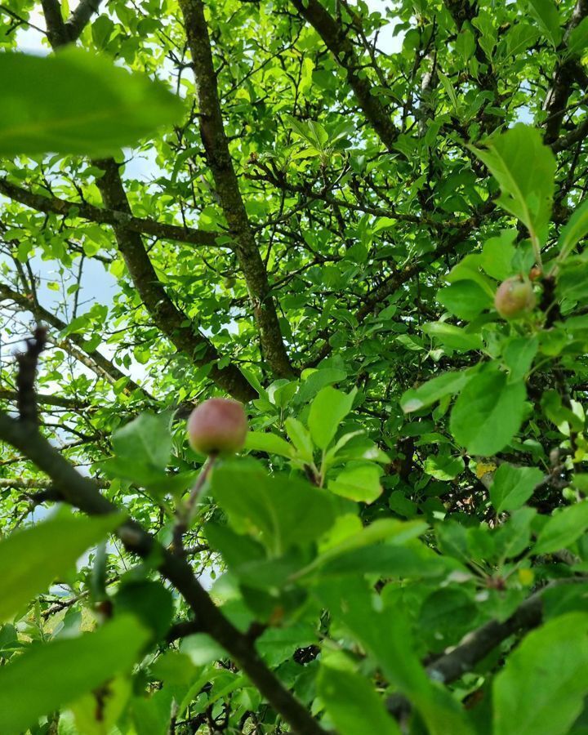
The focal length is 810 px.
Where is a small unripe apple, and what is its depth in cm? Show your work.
Position in the image: (217, 427)
Edges: (188, 438), (246, 416)
Apparent size = √((246 − 188)² + (438 − 416)²) = 62 px
Physical size ≈ 2.9 cm
Distance from the camera = focal length × physical size ÷ apparent size = 810 × 2.9 ÷ 62 = 37.9 cm
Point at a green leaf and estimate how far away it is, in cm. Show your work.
Position in the image: (272, 506)
Edges: (211, 482), (329, 526)
Apparent size = √((329 − 211)² + (526 − 482)²) = 126 px
Physical size ≈ 4.8 cm
Distance from the camera = focal length × physical size ÷ apparent size = 810 × 4.8 ÷ 126 = 30.9 cm
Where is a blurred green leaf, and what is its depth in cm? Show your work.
Position in the image: (487, 413)
Edges: (468, 451), (506, 376)
Apparent size = √((506 − 468)² + (451 − 376)²) = 84 px
Physical size ≈ 4.7 cm
Distance from the camera = focal length × physical size ÷ apparent size = 810 × 4.7 ÷ 84 = 45.3 cm
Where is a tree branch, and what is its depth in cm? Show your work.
Position in the image: (161, 297)
Edges: (94, 162), (244, 402)
Apparent size = √((244 − 94)² + (402 − 162)²) = 283 px
Physical size ≈ 56.8 cm
Distance from the camera = focal length × physical size ÷ apparent size = 810 × 56.8 ÷ 283 = 162.6 cm
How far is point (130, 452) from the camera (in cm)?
35.9
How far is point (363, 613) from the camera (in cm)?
33.0
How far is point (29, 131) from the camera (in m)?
0.255
